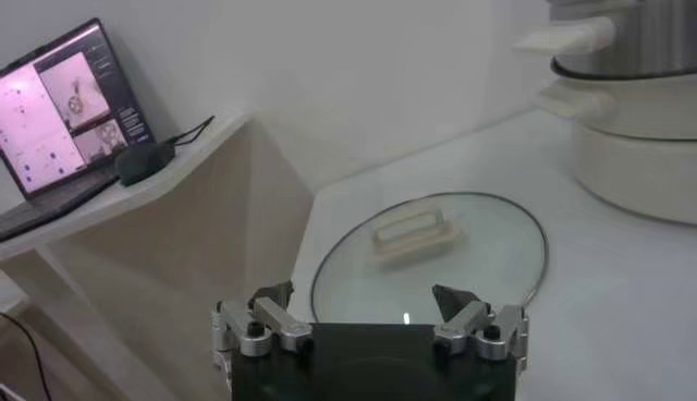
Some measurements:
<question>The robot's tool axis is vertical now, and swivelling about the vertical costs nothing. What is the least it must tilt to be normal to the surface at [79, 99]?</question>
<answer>Approximately 73 deg</answer>
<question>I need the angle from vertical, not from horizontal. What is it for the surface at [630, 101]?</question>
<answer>Approximately 8 deg</answer>
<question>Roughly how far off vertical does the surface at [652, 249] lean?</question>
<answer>Approximately 90 deg</answer>
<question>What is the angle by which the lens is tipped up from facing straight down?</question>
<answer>Approximately 64 deg</answer>
